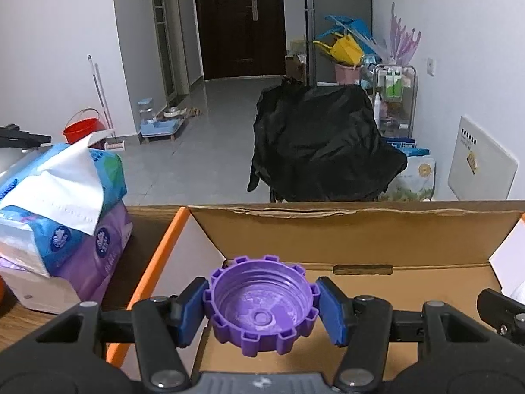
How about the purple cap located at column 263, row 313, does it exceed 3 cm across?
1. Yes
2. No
1

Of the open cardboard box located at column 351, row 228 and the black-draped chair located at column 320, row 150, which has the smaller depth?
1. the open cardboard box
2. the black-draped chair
1

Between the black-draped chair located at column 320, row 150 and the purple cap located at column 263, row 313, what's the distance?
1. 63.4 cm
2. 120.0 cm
2

